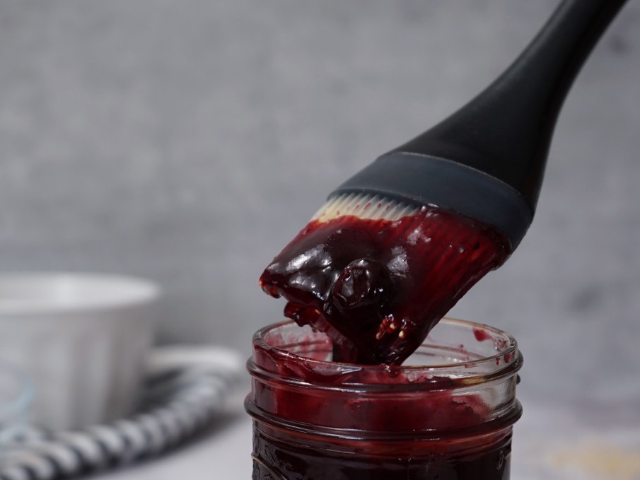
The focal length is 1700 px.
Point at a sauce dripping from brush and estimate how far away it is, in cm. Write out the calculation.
Pixel: (382, 278)
Edge pixels: (268, 294), (510, 251)
Apparent size = sqrt((510 - 268)^2 + (294 - 251)^2) = 246 px
True size: about 6.3 cm
Depth = focal length * true size / apparent size = 1700 * 6.3 / 246 = 43.5 cm
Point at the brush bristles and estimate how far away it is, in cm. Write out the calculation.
Pixel: (365, 208)
Edge pixels: (319, 208), (419, 208)
Apparent size = 419 - 319 = 100 px
True size: about 2.6 cm
Depth = focal length * true size / apparent size = 1700 * 2.6 / 100 = 44.2 cm
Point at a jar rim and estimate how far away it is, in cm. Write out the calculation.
Pixel: (390, 374)
Edge pixels: (250, 359), (520, 359)
Apparent size = 520 - 250 = 270 px
True size: about 7.0 cm
Depth = focal length * true size / apparent size = 1700 * 7.0 / 270 = 44.1 cm
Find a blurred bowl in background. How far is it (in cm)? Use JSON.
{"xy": [51, 337], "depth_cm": 74.4}
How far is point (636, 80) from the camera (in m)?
0.79
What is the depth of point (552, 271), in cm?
83.9
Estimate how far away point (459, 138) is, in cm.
45.6
